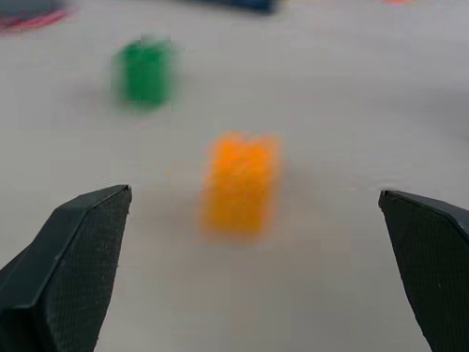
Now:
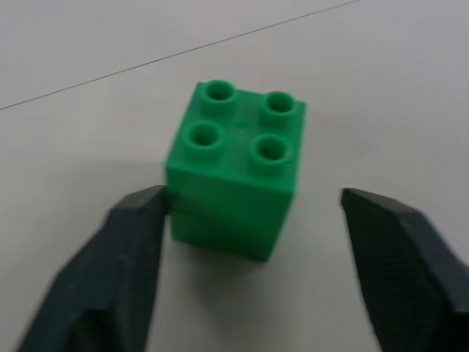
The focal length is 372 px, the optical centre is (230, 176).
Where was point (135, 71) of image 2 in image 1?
hidden
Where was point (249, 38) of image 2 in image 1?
[183, 51]
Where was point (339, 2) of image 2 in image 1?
[233, 42]
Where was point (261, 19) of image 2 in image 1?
[191, 45]
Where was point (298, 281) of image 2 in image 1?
[186, 108]
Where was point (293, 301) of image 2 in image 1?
[182, 112]
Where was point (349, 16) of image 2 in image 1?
[236, 47]
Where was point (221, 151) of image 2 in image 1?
[158, 56]
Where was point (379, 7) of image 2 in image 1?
[253, 45]
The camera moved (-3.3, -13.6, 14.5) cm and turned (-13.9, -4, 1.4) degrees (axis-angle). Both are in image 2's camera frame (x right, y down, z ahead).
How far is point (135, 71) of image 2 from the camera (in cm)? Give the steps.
Match in image 1: hidden, so can't triangulate
Estimated depth ≈ 15.3 cm
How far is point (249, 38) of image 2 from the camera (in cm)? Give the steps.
Match in image 1: (183, 51)
Lens distortion: small
Corrected for the turn = (183, 51) rotated by (13.9, 4, -1.4) degrees = (201, -58)
Shift in y = -58 - 38 = -96 px
Pixels from centre = -58 - 176 = -234 px
Depth = (focal length × move down - pixels from centre × move ahead) / shift = (372 × (-13.6) - (-234) × 14.5) / (-96) = (-5059.2 - (-3393)) / (-96) = -1666.2 / (-96) = 17.4 cm
